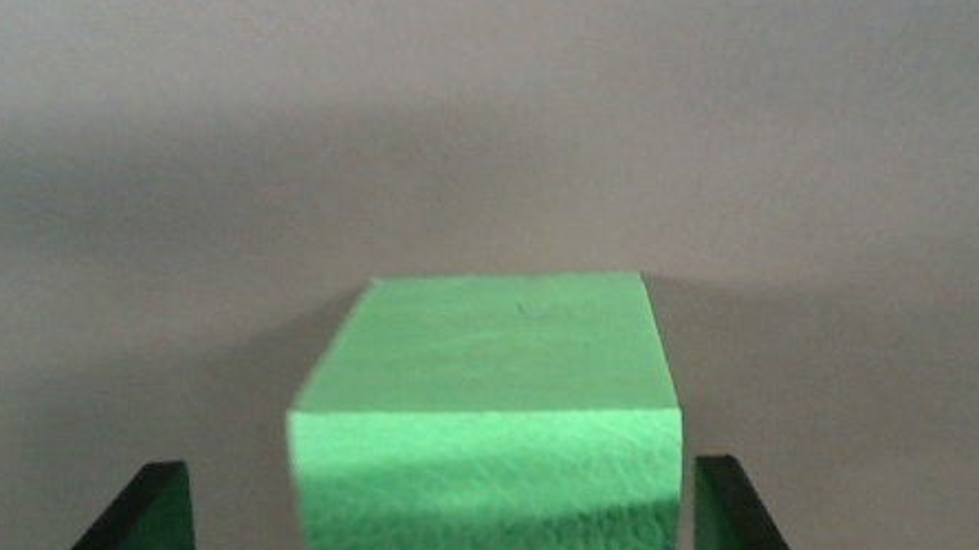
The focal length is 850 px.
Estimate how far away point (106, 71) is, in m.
0.18
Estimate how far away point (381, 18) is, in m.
0.18
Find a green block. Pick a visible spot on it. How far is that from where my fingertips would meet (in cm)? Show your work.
Where the fingertips would meet: pixel (446, 469), depth ≈ 16.4 cm
Green block: pixel (485, 430), depth ≈ 12.4 cm
Forward = object depth − fingertip depth = 12.4 − 16.4 = -4.0 cm
Right of the fingertips ≈ 0.8 cm
Down from the fingertips ≈ -2.0 cm
Straight-line distance = √(forward² + right² + down²) = √((-4.0)² + 0.8² + (-2.0)²) = 4.5 cm
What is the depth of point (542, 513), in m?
0.13
